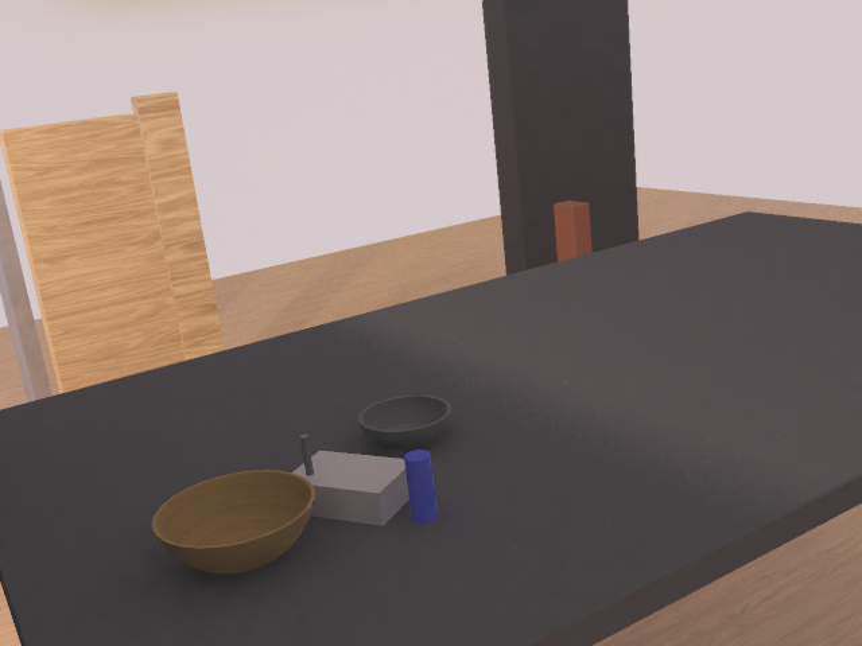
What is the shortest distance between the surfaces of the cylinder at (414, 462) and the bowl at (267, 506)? 78 mm.
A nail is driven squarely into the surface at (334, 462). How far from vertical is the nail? 0 degrees.
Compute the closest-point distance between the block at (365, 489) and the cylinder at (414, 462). 18 mm.
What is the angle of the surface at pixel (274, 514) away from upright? 46 degrees.
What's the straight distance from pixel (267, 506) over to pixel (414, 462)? 143 mm.
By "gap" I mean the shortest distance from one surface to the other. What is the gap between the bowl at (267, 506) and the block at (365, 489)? 10 mm.
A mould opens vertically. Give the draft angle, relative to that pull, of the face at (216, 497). 27 degrees.
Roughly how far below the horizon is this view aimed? 16 degrees.
